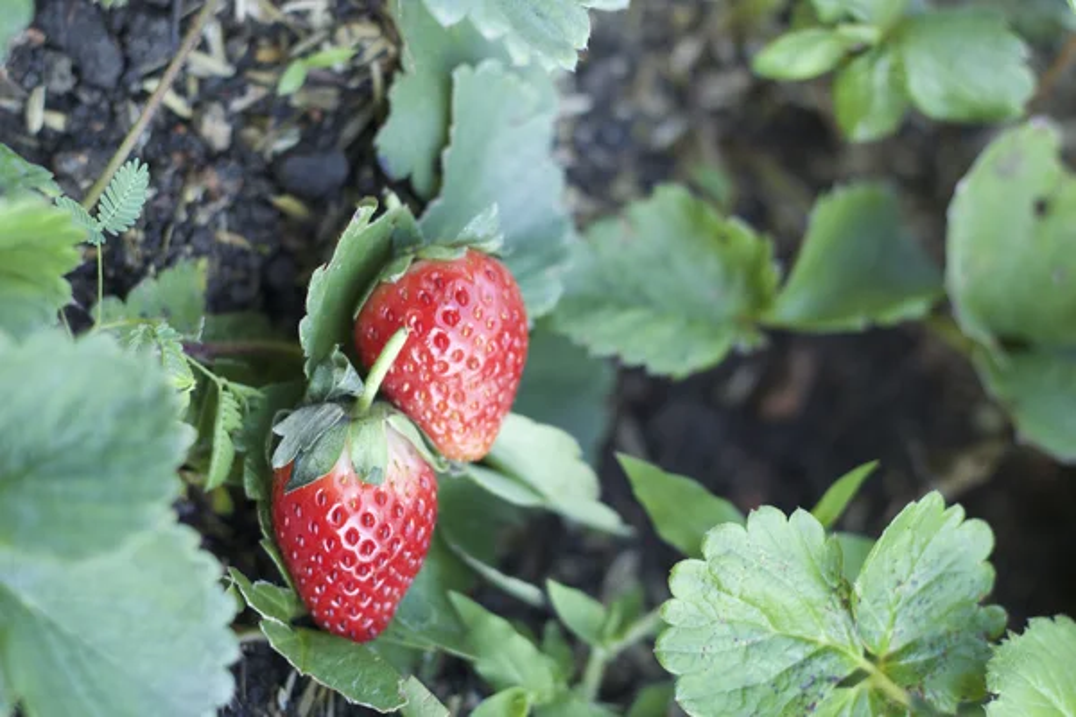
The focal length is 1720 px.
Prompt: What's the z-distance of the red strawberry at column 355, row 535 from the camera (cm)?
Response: 29.2 cm

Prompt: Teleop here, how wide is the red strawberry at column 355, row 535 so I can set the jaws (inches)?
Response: 1.1 in

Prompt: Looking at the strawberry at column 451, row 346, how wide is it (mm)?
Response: 29 mm

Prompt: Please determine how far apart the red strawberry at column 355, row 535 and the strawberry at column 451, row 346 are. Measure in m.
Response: 0.036 m

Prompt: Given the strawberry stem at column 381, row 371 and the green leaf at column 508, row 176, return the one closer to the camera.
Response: the strawberry stem

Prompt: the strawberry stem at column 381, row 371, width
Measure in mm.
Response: 3 mm

